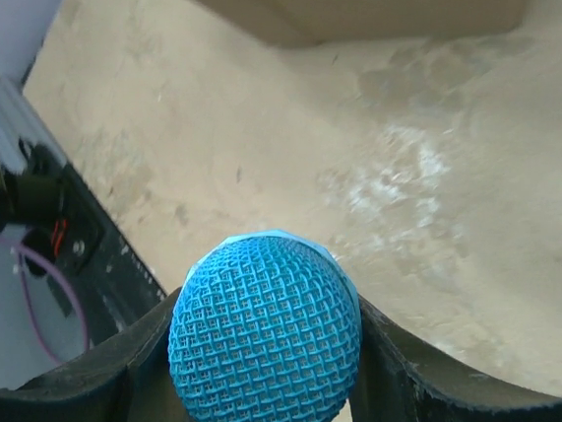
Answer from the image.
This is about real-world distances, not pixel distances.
The Euclidean distance from the point at [382, 341] to the point at [523, 80] measures 23.8 cm.
The point at [382, 341] has a depth from the camera of 9.3 cm.
distance from the point at [174, 17] to the point at [371, 33] is roughly 23.1 cm
From where the picture was taken, the point at [174, 17] is about 43.7 cm away.
The z-distance from the camera to the point at [371, 33] is 30.5 cm.
Between the point at [270, 74] and the point at [523, 80], the one more in the foreground is the point at [523, 80].
The point at [89, 84] sits 51.6 cm from the camera.
